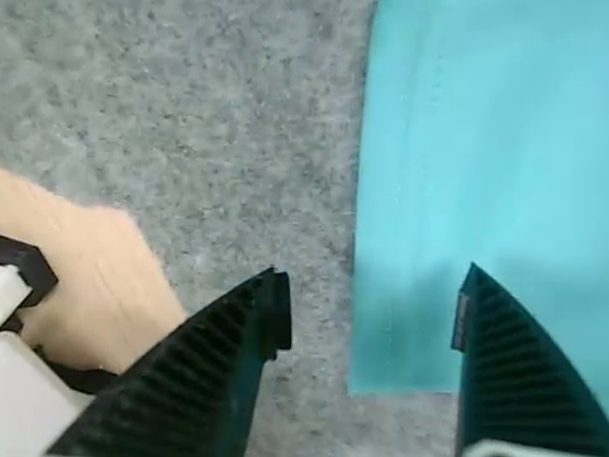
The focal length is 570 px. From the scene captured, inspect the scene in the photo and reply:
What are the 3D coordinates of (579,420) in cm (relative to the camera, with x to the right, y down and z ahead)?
(4.0, 2.8, 8.4)

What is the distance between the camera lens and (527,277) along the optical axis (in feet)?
0.461

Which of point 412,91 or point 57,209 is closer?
point 412,91

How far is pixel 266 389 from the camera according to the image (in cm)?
17.9

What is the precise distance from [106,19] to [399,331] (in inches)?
4.14

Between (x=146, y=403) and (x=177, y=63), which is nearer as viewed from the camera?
(x=146, y=403)

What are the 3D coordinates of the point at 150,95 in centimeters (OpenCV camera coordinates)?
(-3.5, -3.0, 13.2)

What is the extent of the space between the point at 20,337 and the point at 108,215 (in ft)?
0.210

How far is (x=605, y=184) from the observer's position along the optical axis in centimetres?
12.4

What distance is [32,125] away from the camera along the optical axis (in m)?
0.141

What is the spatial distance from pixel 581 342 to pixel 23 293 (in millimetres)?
155

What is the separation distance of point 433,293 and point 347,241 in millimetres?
27

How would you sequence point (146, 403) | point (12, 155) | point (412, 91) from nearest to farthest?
point (146, 403) < point (412, 91) < point (12, 155)

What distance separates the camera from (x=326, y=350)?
0.545ft

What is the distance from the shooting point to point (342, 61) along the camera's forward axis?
120mm

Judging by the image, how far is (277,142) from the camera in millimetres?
133

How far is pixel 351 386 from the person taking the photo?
0.172 m

